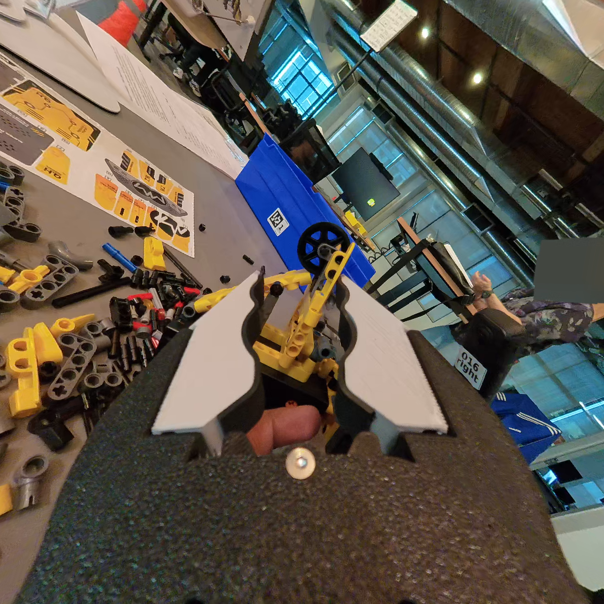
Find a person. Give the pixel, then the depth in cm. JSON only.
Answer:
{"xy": [539, 313], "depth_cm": 152.6}

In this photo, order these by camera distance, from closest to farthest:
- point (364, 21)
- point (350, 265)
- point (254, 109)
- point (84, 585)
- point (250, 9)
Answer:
point (84, 585)
point (250, 9)
point (350, 265)
point (254, 109)
point (364, 21)

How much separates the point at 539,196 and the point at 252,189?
4703mm

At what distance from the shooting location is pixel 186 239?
257 mm

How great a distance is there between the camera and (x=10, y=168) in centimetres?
14.8

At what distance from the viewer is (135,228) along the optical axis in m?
0.20

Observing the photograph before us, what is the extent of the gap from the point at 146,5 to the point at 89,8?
3.088 feet

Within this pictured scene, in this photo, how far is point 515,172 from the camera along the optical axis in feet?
12.35

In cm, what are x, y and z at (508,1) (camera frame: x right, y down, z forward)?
(156.7, -227.9, 192.0)

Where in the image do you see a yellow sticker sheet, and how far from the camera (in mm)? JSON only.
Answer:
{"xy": [98, 173], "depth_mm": 211}

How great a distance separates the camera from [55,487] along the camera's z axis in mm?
96

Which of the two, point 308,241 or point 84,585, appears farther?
point 308,241

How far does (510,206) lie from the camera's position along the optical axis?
4.33 m

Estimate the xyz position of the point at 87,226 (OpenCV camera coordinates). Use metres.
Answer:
(-0.147, -0.052, 0.173)

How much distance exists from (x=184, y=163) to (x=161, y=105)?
0.15 metres

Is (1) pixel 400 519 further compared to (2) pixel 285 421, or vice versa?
(2) pixel 285 421

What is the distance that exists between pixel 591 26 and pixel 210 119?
2.77m

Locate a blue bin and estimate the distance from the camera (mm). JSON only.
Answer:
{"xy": [294, 202], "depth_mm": 422}

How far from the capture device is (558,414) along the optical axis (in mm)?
4627

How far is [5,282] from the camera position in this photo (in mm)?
118
